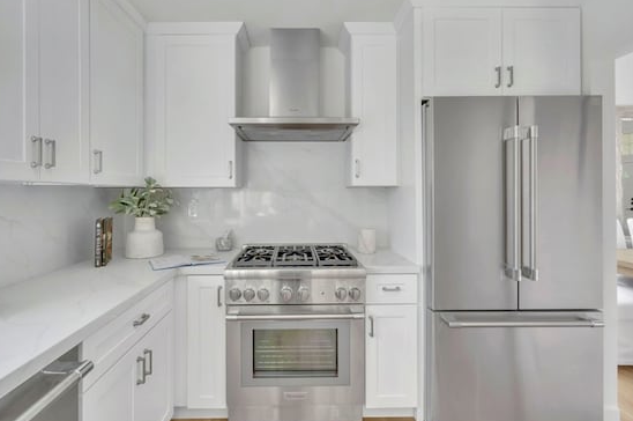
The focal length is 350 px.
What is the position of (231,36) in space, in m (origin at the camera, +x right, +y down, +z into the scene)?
(-0.57, -1.15, 2.28)

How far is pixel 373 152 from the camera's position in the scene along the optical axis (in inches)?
92.7

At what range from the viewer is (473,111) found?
1891mm

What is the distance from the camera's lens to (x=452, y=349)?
193 cm

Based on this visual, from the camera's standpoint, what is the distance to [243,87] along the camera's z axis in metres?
2.64

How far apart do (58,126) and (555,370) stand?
267 cm

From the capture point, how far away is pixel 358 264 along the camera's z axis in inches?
81.3

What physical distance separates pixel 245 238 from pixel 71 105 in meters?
1.49

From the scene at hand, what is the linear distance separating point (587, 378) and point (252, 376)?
1.80 m

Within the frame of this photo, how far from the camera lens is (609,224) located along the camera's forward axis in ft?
6.63

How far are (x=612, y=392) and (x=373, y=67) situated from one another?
7.75 feet

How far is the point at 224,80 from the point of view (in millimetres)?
2290

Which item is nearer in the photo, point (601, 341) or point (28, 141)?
point (28, 141)

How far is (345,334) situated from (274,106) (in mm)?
1506

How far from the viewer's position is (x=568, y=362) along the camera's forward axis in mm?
1937

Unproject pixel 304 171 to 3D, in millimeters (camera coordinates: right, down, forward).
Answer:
(-98, -302, 2713)

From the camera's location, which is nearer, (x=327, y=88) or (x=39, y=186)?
(x=39, y=186)

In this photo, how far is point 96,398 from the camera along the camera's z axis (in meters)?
1.19

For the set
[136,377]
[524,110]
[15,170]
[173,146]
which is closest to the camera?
[15,170]

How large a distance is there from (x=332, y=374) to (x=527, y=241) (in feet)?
4.15

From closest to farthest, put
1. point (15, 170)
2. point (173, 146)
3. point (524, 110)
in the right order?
point (15, 170) → point (524, 110) → point (173, 146)

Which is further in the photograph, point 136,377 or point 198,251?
point 198,251

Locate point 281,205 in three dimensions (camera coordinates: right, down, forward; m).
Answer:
(-0.28, -0.04, 2.72)
